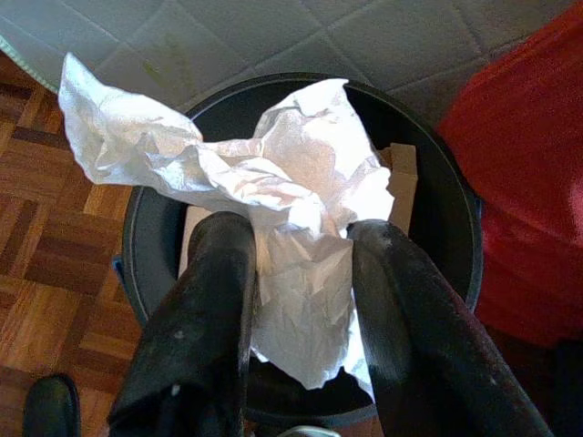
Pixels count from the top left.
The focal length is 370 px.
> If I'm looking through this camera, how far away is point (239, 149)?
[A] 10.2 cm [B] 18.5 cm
[A]
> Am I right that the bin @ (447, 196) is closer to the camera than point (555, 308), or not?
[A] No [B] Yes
[B]
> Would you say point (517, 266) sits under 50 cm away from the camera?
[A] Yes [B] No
[A]
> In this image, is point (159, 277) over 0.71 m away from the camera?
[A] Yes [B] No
[B]
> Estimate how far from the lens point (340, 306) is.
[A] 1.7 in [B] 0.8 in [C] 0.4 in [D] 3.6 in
[D]
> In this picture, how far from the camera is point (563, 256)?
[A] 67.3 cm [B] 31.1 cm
[B]
